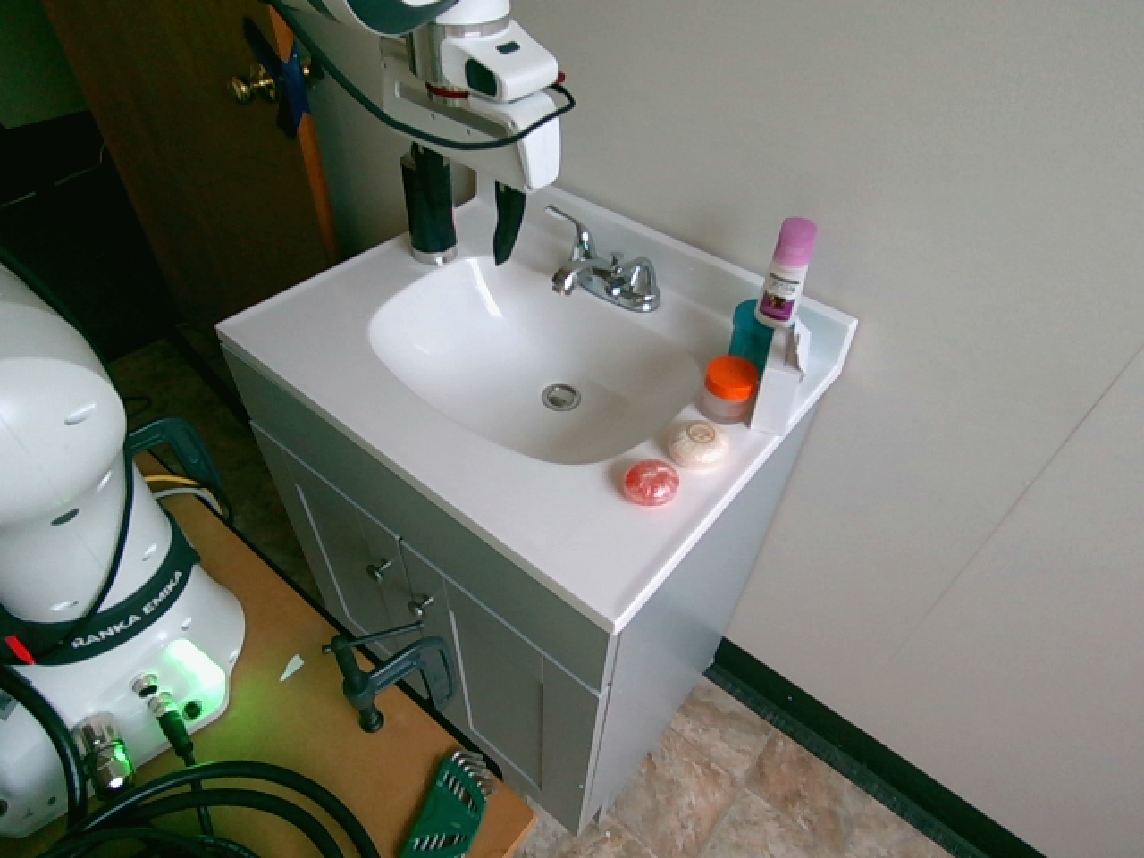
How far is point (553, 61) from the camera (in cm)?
55.9
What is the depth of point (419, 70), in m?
0.568
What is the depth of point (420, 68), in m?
0.566
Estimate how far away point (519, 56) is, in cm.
54.6
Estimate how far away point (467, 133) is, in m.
0.608
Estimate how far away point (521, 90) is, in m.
0.543
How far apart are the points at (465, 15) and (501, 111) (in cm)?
7.1
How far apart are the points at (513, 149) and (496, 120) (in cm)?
2.8
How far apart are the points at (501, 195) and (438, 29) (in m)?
0.140
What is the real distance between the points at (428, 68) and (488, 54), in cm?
5.7
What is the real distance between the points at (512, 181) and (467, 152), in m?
0.053
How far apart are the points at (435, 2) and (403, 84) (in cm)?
17.1
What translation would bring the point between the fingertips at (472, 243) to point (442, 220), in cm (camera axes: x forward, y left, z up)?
0.8, 3.2, 2.6
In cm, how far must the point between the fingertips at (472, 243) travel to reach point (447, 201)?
5.1
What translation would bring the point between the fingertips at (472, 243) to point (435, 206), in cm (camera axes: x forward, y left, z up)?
-0.9, 3.6, 3.5
